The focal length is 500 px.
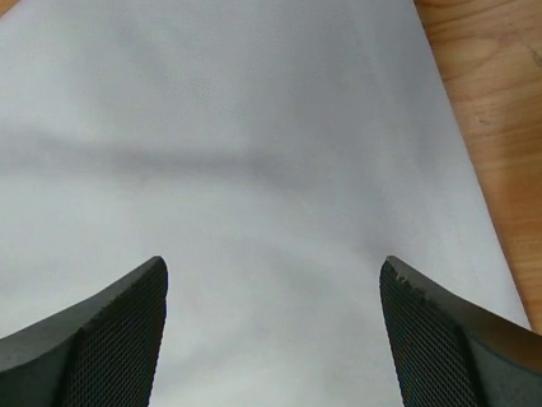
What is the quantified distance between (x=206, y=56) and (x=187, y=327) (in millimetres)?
128

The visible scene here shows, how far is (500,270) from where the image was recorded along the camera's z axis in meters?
0.188

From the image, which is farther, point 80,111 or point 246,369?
point 246,369

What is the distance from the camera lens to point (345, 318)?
0.703 ft

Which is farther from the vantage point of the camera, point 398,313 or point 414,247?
point 414,247

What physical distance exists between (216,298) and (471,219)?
11.4 centimetres

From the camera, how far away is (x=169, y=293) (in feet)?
0.747

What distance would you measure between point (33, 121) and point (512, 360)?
0.628ft

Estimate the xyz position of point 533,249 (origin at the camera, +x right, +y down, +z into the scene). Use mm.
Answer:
(98, 17, 182)

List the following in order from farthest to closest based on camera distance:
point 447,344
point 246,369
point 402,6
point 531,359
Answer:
point 246,369 > point 402,6 > point 447,344 > point 531,359

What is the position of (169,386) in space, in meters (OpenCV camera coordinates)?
(-0.053, 0.096, 0.258)

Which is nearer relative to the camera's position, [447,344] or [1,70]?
[447,344]

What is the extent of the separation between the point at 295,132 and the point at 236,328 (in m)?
0.101

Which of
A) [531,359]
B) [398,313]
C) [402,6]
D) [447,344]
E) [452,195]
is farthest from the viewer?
[452,195]

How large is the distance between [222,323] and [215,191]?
0.069 m

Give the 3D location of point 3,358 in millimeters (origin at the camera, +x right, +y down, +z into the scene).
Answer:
(-41, 24, 75)

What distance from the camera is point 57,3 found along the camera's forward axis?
0.175 m

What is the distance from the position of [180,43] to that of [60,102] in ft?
0.186

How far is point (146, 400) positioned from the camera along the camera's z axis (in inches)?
4.98

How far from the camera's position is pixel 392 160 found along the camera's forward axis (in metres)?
0.177

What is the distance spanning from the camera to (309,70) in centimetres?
16.8

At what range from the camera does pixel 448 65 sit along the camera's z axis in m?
0.158

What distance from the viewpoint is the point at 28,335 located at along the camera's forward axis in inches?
3.50
